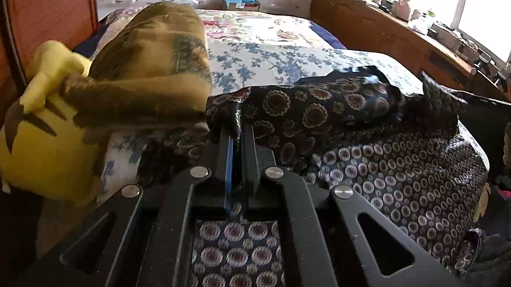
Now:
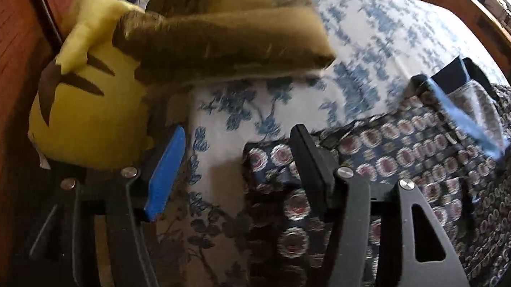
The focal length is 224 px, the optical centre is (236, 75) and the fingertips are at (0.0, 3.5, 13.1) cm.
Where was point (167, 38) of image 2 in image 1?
[91, 96]
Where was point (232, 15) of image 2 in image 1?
[137, 81]
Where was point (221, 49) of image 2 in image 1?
[124, 106]
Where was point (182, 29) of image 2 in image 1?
[99, 91]
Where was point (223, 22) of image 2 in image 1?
[127, 87]
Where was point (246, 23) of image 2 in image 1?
[144, 88]
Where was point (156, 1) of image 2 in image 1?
[96, 62]
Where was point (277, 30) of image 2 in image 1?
[167, 93]
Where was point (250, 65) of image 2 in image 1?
[148, 118]
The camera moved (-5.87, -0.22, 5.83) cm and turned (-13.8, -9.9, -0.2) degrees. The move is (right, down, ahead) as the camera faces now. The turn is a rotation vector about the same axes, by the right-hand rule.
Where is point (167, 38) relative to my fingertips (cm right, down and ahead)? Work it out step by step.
Same point in image 1: (91, 96)
Lens distortion: too large to triangulate
Estimated depth ~ 14.2 cm
Right of the camera ~ -4.6 cm
Down from the camera ~ -2.5 cm
From the fingertips = (right, down, depth) - fingertips = (-4.6, -2.5, 14.2) - (0.0, 3.5, 13.1) = (-4.6, -6.0, 1.1) cm
If I closed now, would that point be between the fingertips? no
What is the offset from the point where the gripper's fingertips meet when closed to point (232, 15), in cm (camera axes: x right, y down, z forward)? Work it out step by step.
Same point in image 1: (137, 81)
Lens distortion: too large to triangulate
Estimated depth ~ 14.7 cm
Right of the camera = (x - centre x) * depth / focal length = (232 - 236) * 14.7 / 224 = -0.3 cm
Down from the camera = (y - centre y) * depth / focal length = (15 - 75) * 14.7 / 224 = -3.9 cm
From the fingertips = (right, down, depth) - fingertips = (-0.3, -3.9, 14.7) - (0.0, 3.5, 13.1) = (-0.3, -7.4, 1.6) cm
If I closed now, would that point be between the fingertips? no
